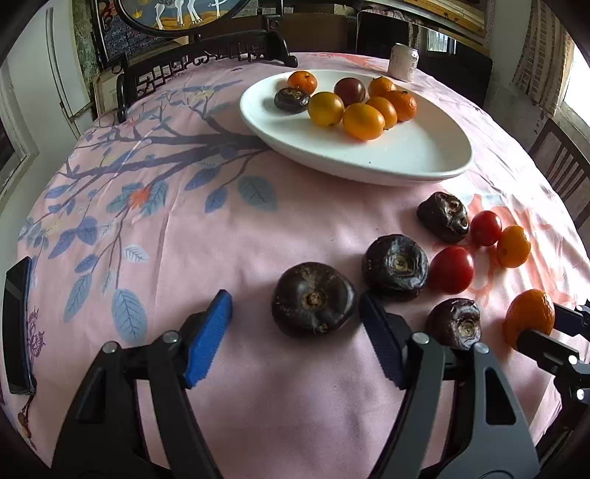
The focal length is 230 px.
the dark wrinkled fruit at column 314, row 296 real width	0.040m
the white plate at column 429, row 147 to the dark wrinkled fruit at column 314, row 296 dist	0.217m
measured depth of the pink cloth at column 185, row 208	0.160m
